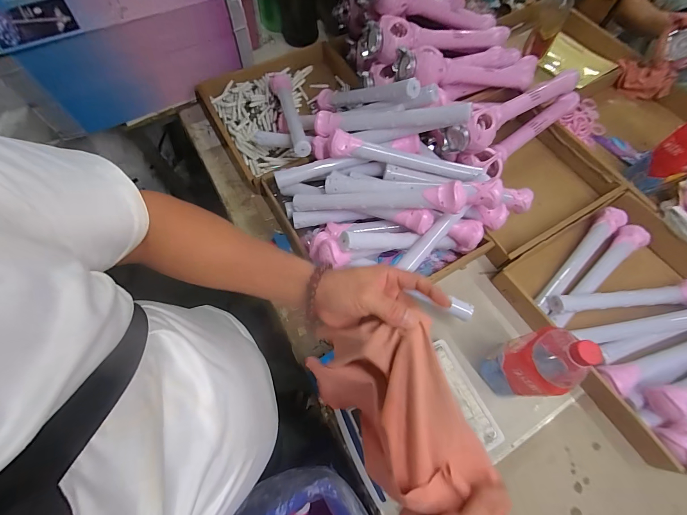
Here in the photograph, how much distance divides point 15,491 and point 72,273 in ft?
0.37

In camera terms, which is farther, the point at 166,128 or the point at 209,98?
the point at 166,128

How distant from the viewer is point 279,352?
3.848ft

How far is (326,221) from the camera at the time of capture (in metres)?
0.62

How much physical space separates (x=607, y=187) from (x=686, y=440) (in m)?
0.51

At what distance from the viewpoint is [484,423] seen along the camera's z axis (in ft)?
1.54

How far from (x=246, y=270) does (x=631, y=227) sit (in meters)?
0.79

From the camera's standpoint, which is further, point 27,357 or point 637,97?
point 637,97

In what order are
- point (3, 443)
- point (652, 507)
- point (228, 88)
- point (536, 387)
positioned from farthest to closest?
point (228, 88) > point (652, 507) > point (536, 387) > point (3, 443)

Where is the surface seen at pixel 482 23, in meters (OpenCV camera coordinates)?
(0.353, -0.595, 0.791)

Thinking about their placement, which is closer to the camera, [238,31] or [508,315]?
[508,315]

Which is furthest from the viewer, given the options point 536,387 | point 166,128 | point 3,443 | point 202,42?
point 166,128

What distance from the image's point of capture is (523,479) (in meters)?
0.51

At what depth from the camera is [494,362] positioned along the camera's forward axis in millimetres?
515

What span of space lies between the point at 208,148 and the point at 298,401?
0.94 meters

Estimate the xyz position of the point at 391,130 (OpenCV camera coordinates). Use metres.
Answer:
(0.095, -0.251, 0.614)

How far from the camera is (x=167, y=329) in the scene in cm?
28.9

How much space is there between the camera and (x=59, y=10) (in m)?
0.61

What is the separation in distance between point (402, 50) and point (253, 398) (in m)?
0.72

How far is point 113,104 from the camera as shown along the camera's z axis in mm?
746

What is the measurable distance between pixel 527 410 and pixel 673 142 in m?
0.63

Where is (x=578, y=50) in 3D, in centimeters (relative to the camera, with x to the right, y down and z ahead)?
(76.0, -66.9, 100.5)

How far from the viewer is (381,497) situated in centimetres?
47.0
